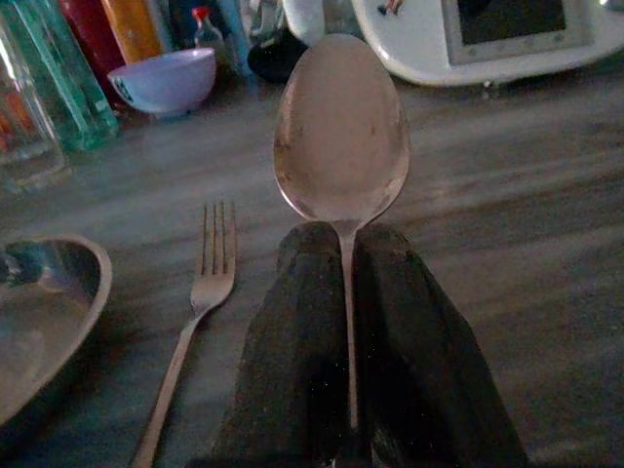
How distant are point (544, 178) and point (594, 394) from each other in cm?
13.9

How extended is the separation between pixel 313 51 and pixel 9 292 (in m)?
0.186

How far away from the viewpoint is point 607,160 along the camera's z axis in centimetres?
22.5

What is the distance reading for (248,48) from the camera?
0.583 m

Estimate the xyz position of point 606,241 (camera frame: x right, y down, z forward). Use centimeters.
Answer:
(12.8, 0.6, 16.8)

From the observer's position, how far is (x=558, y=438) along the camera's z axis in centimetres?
10.7

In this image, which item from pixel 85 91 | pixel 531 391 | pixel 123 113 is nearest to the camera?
pixel 531 391

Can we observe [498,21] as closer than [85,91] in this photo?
Yes

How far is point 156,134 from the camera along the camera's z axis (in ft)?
1.466

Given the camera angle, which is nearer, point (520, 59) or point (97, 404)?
point (97, 404)

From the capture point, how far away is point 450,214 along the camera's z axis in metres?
0.207

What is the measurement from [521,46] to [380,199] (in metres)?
0.309

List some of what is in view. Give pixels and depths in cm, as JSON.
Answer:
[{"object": "spoon", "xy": [339, 142], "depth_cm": 12.5}]

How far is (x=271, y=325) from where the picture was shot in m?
0.064

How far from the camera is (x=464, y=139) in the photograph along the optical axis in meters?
0.284

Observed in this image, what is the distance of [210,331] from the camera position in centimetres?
16.2

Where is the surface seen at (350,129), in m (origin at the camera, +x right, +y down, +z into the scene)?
(0.012, -0.031, 0.125)

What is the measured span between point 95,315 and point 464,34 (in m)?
0.362
